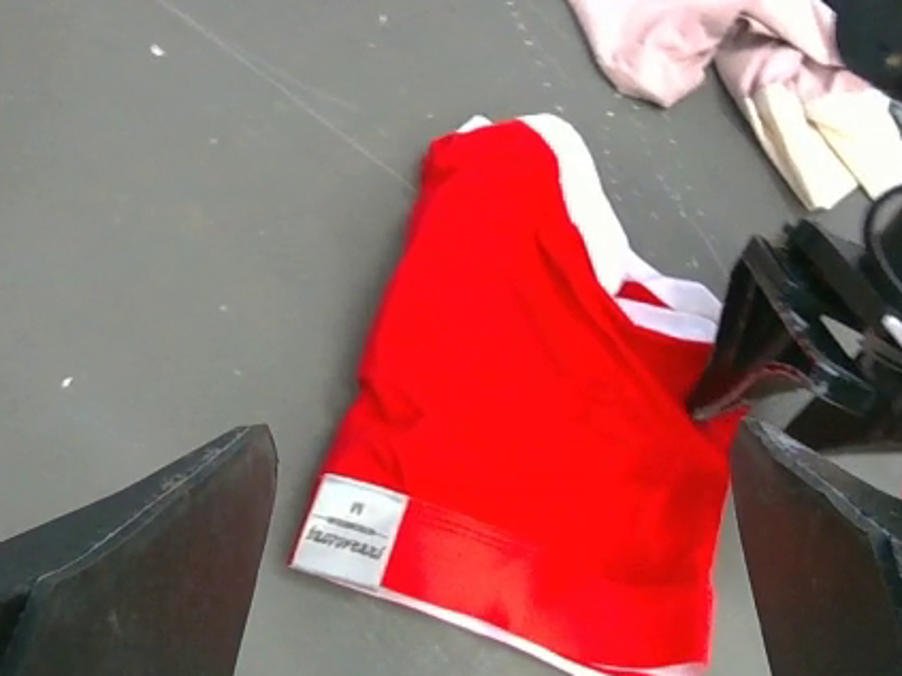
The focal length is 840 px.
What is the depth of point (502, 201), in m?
0.373
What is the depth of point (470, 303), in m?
0.352
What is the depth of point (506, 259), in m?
0.370
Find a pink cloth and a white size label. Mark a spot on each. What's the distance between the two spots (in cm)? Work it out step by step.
Pink cloth: pixel (659, 7), depth ≈ 46.9 cm
White size label: pixel (350, 527), depth ≈ 29.9 cm
Offset across the image ≈ 29.4 cm
Depth offset = 46.9 - 29.9 = 17.0 cm
Total distance = sqrt(offset across the image^2 + depth offset^2) = sqrt(29.4^2 + 17.0^2) = 34.0 cm
